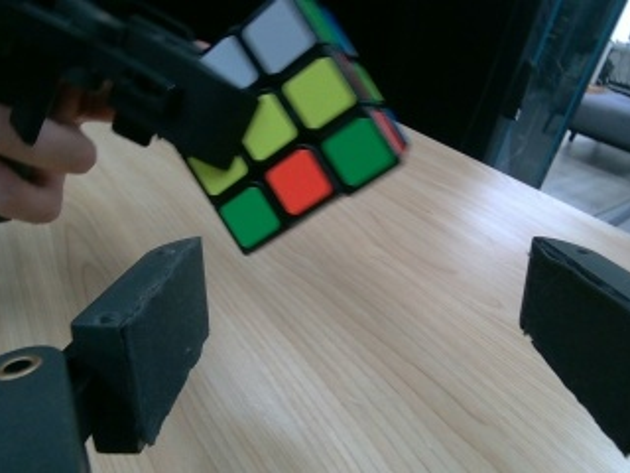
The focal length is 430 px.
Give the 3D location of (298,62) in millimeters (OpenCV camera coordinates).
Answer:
(-4, -46, 113)

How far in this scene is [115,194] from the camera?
34.5 cm

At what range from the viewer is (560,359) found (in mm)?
82

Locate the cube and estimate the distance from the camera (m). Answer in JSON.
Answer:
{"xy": [308, 127], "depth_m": 0.116}

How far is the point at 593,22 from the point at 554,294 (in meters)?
1.965

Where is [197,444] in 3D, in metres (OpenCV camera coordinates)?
(-0.049, 0.087, 0.179)

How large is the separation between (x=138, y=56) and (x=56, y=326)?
0.164 meters

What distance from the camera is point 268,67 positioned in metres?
0.116

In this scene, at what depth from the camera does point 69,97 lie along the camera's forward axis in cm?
18.9

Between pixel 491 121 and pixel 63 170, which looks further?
pixel 491 121

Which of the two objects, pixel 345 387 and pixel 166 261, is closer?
pixel 166 261

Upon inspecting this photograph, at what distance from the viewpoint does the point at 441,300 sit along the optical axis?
0.944 feet

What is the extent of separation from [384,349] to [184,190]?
0.221m

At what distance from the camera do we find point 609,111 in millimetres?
2716

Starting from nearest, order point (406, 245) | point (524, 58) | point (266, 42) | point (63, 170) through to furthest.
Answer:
point (266, 42)
point (63, 170)
point (406, 245)
point (524, 58)

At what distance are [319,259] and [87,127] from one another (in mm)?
311

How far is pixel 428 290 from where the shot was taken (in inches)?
11.58

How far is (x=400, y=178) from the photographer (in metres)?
0.461
